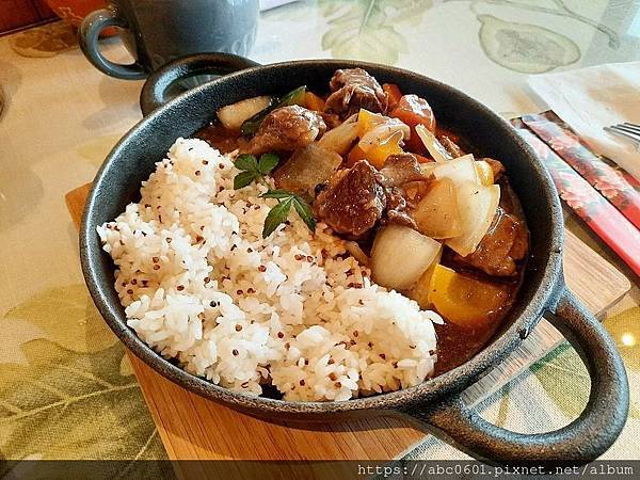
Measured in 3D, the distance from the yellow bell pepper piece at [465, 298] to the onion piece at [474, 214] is 3.5 cm.
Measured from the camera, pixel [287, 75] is 42.3 cm away.
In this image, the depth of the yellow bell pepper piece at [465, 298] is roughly 35.9 cm.
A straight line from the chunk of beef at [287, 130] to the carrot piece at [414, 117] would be 6.1 cm long.
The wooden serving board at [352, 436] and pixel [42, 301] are 16.5 cm apart.
